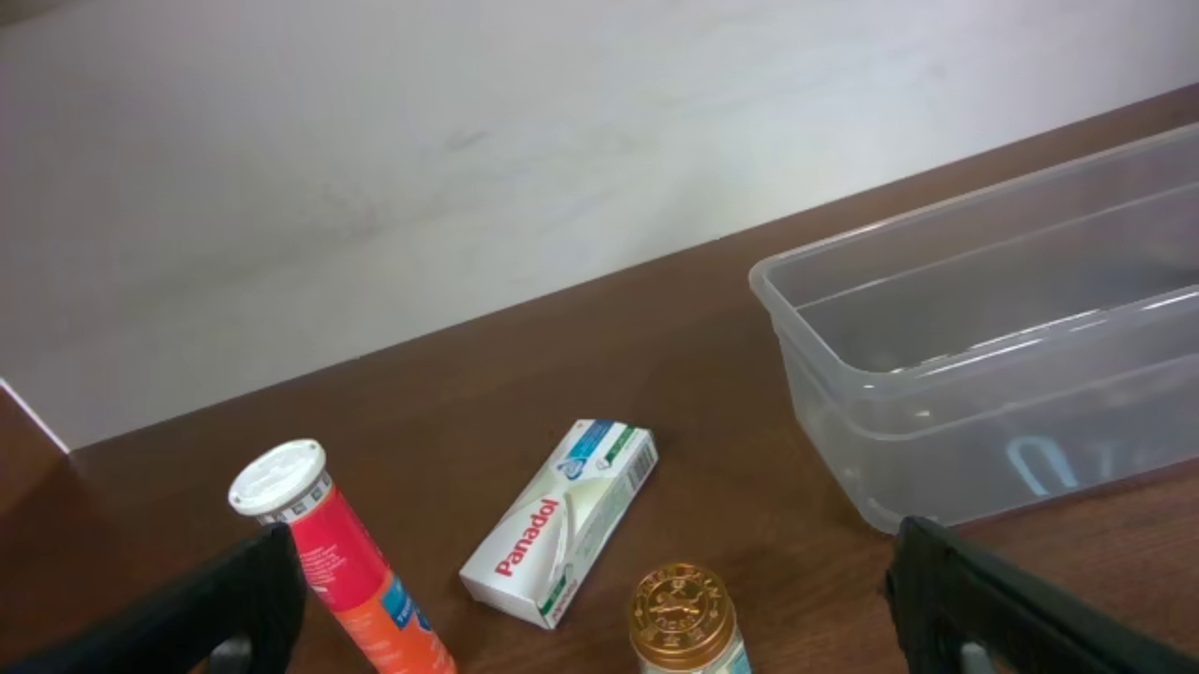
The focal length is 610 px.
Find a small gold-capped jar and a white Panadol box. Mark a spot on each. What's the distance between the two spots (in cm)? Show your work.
Small gold-capped jar: pixel (684, 615), depth: about 21.2 cm
White Panadol box: pixel (562, 521), depth: about 30.5 cm
Difference in the image plane: about 4.9 cm
Depth difference = 30.5 - 21.2 = 9.3 cm
Total distance = sqrt(difference in the image plane^2 + depth difference^2) = sqrt(4.9^2 + 9.3^2) = 10.5 cm
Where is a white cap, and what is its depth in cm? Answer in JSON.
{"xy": [280, 478], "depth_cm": 20.1}
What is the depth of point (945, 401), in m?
0.228
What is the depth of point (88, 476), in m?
0.572
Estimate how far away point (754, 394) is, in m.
0.396
